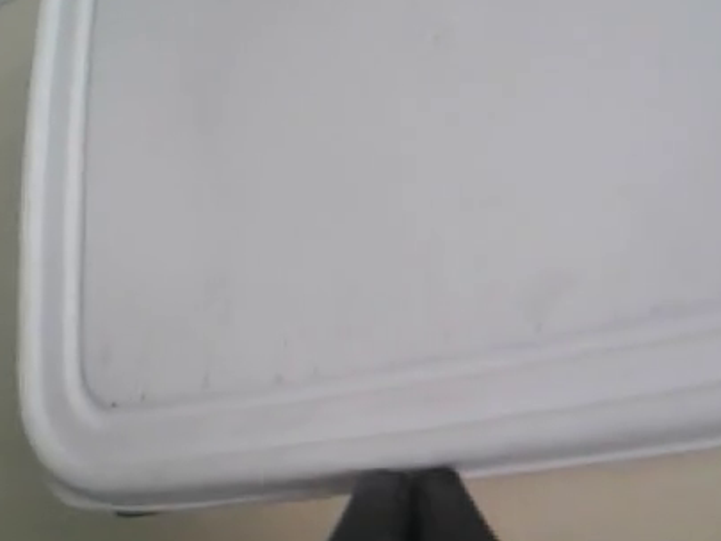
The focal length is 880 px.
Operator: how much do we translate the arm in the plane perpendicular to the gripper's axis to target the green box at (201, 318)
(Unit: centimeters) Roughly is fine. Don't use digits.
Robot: Not in this picture
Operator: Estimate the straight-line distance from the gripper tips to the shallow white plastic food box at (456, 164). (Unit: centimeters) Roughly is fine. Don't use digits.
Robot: Six centimetres
